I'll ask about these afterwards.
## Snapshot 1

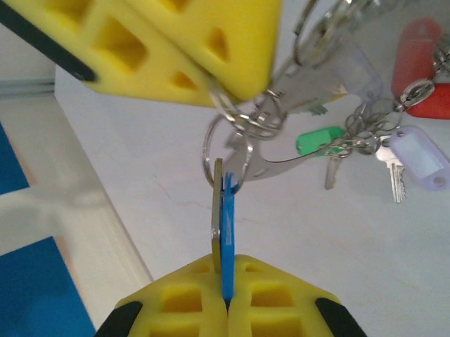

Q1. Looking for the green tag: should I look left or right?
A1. right

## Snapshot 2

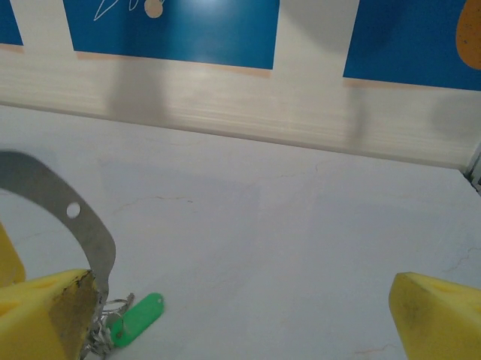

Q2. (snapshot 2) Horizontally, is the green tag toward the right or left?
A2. left

